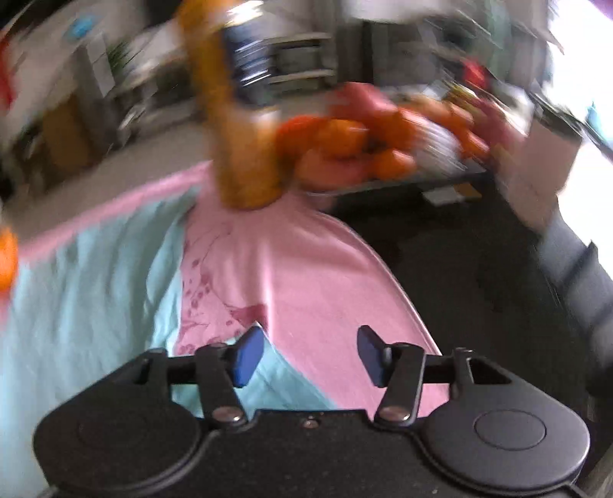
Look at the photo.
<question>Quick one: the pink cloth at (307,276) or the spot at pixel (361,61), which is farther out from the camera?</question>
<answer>the spot at pixel (361,61)</answer>
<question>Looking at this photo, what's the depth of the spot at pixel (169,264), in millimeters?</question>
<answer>roughly 272 millimeters</answer>
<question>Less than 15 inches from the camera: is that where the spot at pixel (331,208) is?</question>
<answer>yes</answer>
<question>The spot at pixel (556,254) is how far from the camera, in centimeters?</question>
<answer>roughly 23.3 centimeters</answer>
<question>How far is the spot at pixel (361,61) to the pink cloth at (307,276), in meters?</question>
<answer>roughly 2.107 meters</answer>
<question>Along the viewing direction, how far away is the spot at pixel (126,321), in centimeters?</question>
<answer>roughly 23.2 centimeters</answer>
